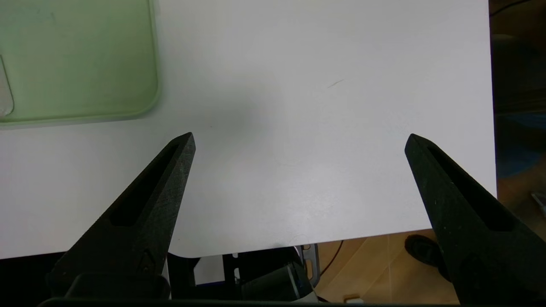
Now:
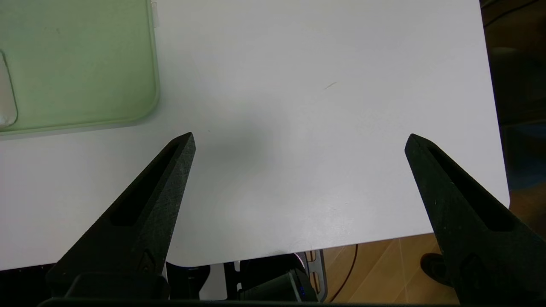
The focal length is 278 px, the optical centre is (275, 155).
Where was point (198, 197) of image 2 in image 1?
[200, 191]
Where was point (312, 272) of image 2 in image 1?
[306, 259]
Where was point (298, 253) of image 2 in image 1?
[296, 246]
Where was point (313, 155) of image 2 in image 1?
[313, 153]
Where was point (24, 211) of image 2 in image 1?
[27, 202]
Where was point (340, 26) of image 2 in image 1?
[346, 22]
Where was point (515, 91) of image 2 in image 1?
[509, 80]
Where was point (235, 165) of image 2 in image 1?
[237, 161]
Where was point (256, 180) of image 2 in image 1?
[257, 176]
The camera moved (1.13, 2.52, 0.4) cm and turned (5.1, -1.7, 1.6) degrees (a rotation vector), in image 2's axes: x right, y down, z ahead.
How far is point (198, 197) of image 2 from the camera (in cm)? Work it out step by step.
Same point in image 1: (200, 191)
Lens distortion: small
Without the rotation = (200, 191) rotated by (-5.1, 1.7, -1.6) degrees = (209, 218)
Shift in y = 218 - 197 = 21 px
Pixels from centre = 218 - 155 = 63 px
Depth = (focal length · move down - pixels from centre · move ahead) / shift = (278 · 2.52 - 63 · 0.4) / 21 = (700.56 - 25.2) / 21 = 675.36 / 21 = 32.2 cm
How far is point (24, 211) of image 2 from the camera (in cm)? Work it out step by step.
Same point in image 1: (27, 202)
Lens distortion: small
Without the rotation = (27, 202) rotated by (-5.1, 1.7, -1.6) degrees = (38, 233)
Shift in y = 233 - 211 = 22 px
Pixels from centre = 233 - 155 = 78 px
Depth = (focal length · move down - pixels from centre · move ahead) / shift = (278 · 2.52 - 78 · 0.4) / 22 = (700.56 - 31.2) / 22 = 669.36 / 22 = 30.4 cm
